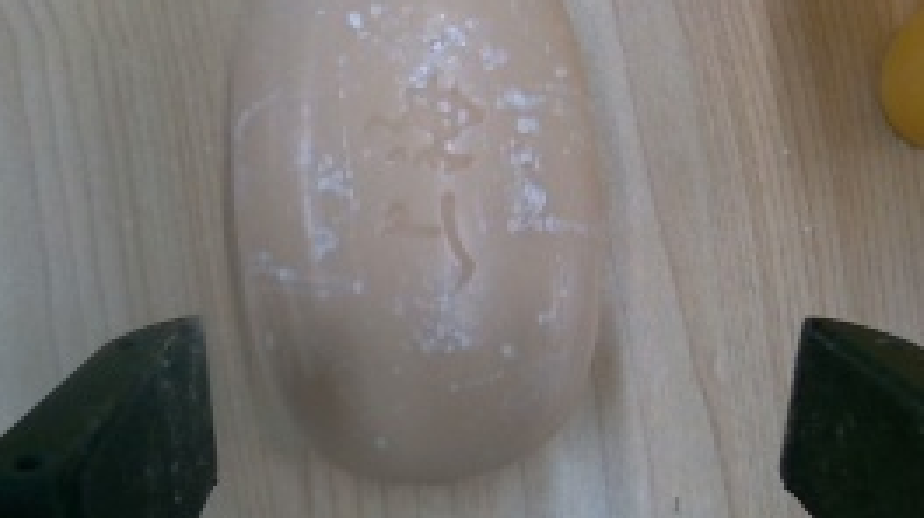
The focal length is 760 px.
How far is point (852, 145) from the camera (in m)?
0.146
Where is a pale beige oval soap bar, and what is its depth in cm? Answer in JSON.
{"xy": [421, 208], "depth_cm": 11.1}
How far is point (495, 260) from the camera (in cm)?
11.3
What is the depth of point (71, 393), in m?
0.076
